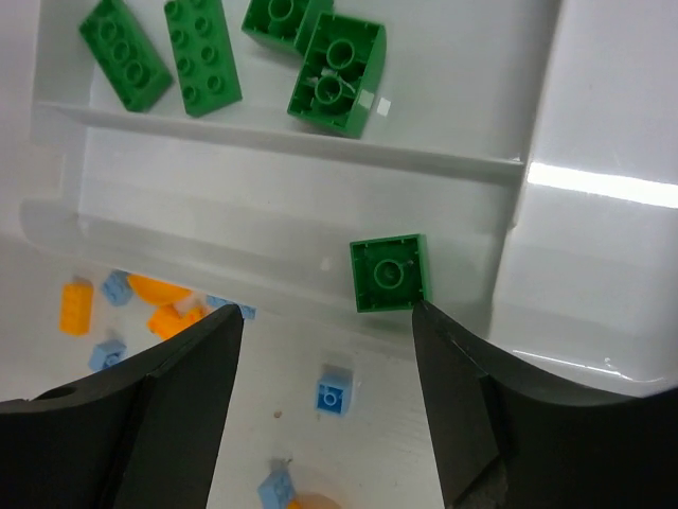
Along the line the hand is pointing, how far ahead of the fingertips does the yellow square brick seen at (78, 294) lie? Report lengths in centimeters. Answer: Still 7.3 centimeters.
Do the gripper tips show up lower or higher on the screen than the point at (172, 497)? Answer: The gripper tips are higher in the photo.
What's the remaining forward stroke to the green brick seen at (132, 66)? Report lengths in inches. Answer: 6.1 inches forward.
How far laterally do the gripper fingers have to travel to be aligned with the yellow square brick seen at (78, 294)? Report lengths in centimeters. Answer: That's 16.3 centimeters left.
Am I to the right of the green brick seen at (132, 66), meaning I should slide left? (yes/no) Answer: Yes.
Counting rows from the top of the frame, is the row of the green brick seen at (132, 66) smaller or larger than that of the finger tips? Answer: The row number is smaller for the green brick seen at (132, 66).
